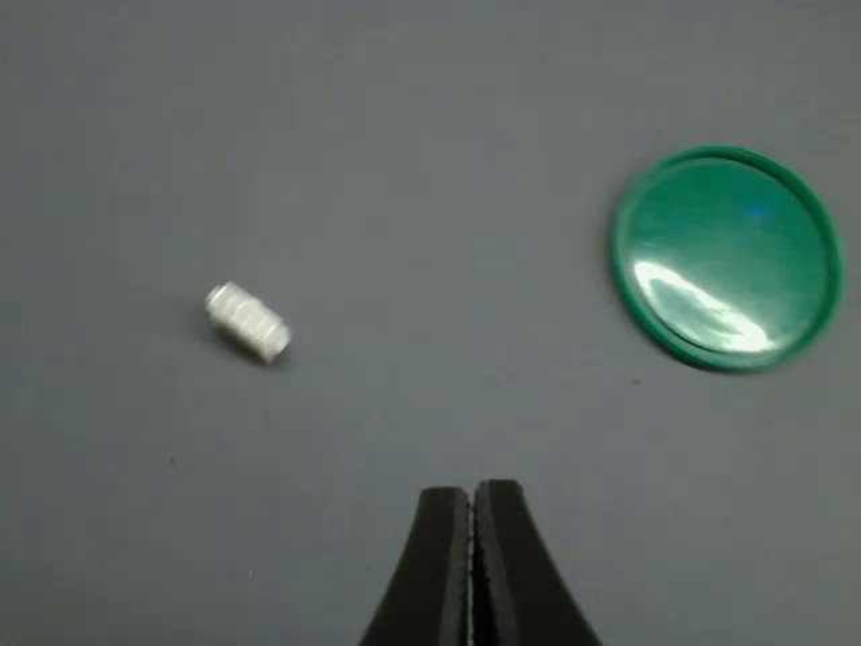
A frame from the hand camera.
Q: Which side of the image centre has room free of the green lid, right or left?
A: Left.
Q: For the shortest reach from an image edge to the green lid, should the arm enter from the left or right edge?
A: Right.
